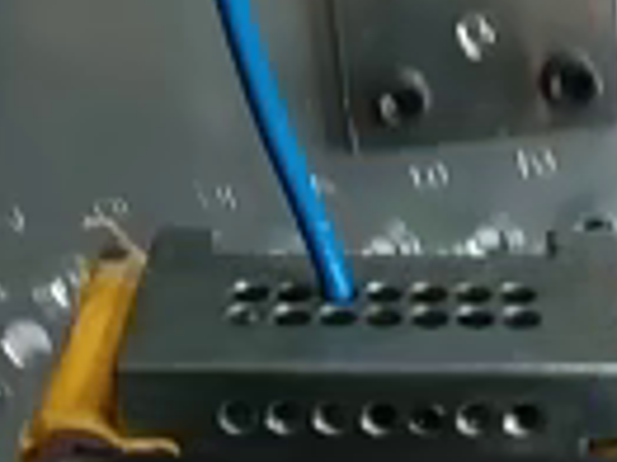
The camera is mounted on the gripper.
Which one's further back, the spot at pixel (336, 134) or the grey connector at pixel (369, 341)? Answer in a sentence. Comparing the grey connector at pixel (369, 341) and the spot at pixel (336, 134), the more distant object is the spot at pixel (336, 134).
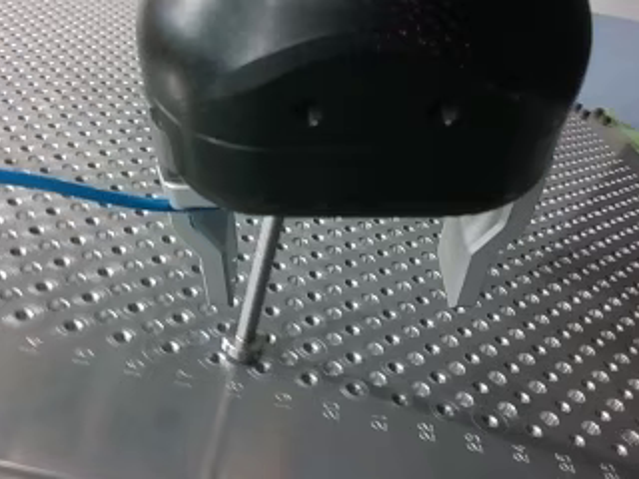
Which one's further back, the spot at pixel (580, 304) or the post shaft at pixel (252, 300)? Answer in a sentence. Comparing the post shaft at pixel (252, 300) and the spot at pixel (580, 304), the more distant object is the spot at pixel (580, 304).
